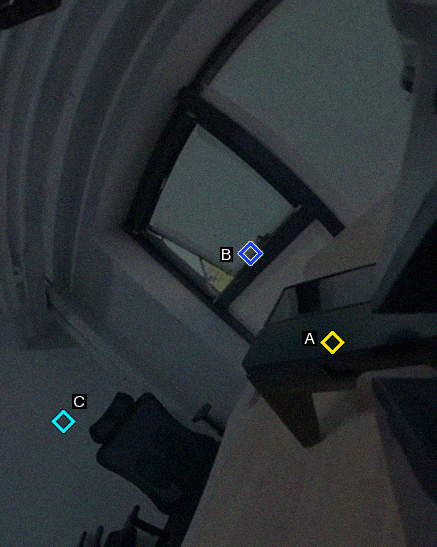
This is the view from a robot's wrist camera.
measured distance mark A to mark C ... 2.09 m.
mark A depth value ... 0.10 m.
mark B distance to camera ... 1.59 m.
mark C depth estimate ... 1.40 m.
